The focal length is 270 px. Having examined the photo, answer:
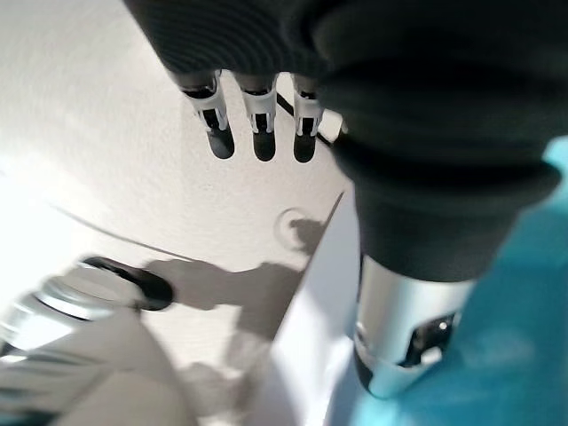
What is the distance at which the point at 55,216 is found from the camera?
1.755ft

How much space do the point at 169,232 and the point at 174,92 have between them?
0.34 metres

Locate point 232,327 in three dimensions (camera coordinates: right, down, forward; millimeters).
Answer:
(-114, 224, 647)

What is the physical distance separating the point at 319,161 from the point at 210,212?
1.105ft

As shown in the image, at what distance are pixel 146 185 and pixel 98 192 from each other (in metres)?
0.09

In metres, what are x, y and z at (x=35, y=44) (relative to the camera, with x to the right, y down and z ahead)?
(-0.493, -0.381, 0.552)

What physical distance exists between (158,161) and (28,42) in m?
0.33

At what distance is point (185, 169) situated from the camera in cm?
64.7

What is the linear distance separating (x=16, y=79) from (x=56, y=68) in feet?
0.24

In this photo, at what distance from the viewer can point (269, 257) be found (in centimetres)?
69.4

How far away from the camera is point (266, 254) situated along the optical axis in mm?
693

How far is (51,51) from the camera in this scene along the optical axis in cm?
56.5

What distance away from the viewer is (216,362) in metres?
0.62

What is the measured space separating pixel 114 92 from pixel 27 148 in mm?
206

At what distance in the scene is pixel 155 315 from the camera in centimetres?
59.0

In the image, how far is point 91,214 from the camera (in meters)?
0.56

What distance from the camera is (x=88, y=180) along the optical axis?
56.5 cm

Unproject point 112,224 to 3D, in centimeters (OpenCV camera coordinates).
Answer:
(-35.3, -2.0, 57.6)
